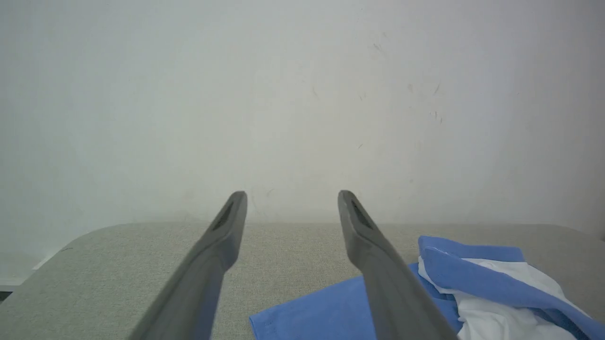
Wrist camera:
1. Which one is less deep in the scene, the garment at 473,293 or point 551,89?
The garment at 473,293.
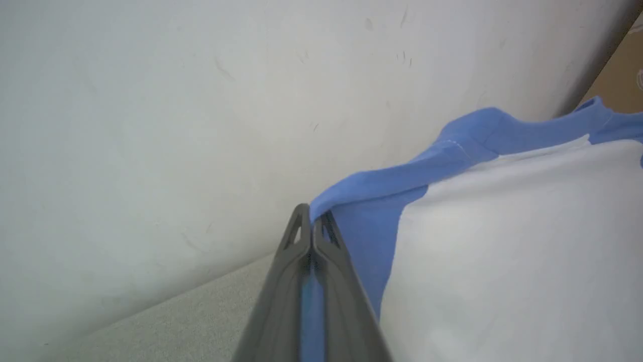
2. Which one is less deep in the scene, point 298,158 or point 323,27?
Point 323,27.
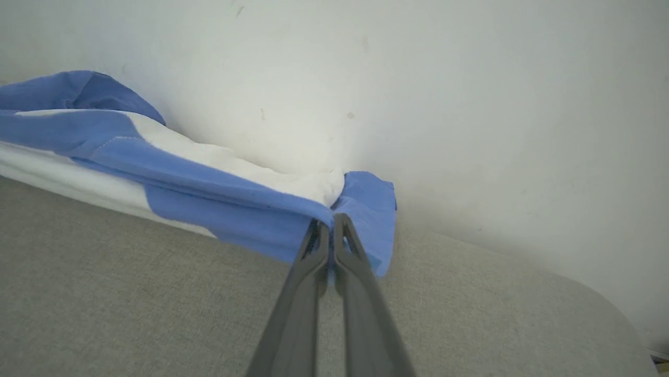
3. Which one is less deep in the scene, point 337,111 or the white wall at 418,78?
The white wall at 418,78.
